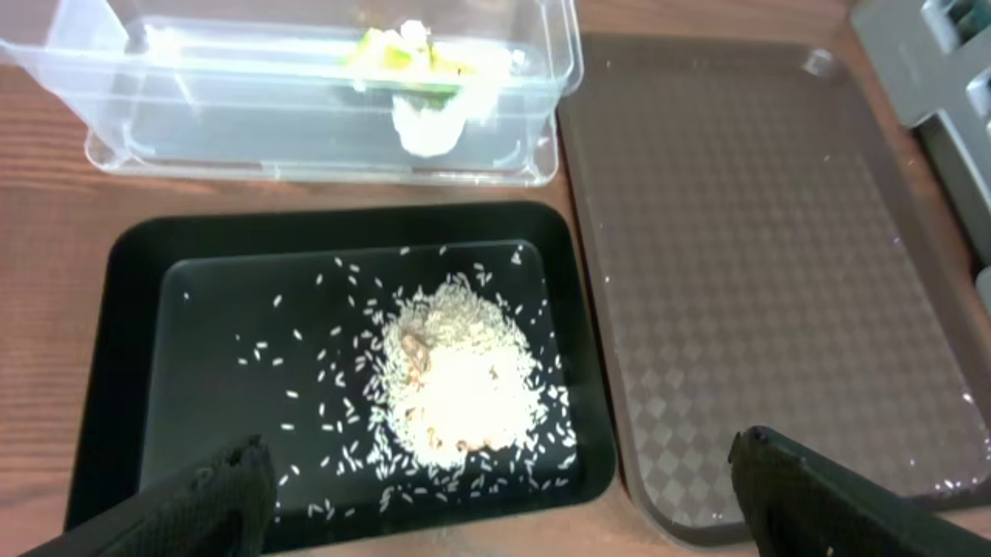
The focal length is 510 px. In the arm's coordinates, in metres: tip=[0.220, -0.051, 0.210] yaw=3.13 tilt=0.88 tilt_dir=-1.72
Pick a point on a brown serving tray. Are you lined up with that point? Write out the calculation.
Brown serving tray: at (744, 232)
Where the gripper would land if lowered straight down: (433, 484)
Offset right in the image ≈ 0.232 m
Offset up in the image ≈ 0.188 m
Image right, in the arm's axes = (cos(yaw), sin(yaw)) = (cos(3.13), sin(3.13)) = (-1.000, 0.012)
Image up, in the arm's axes = (-sin(yaw), cos(yaw)) = (-0.012, -1.000)
Move = offset right × image right + offset up × image up = 0.232 × (-1.000, 0.012) + 0.188 × (-0.012, -1.000) = (-0.234, -0.185) m
Goal = tip + move = (0.220, -0.051) + (-0.234, -0.185) = (-0.014, -0.236) m
Distance to move = √((-0.234)² + (-0.185)²) = 0.298 m
Lined up (within 0.02 m)? 0.298 ≥ 0.02, so no
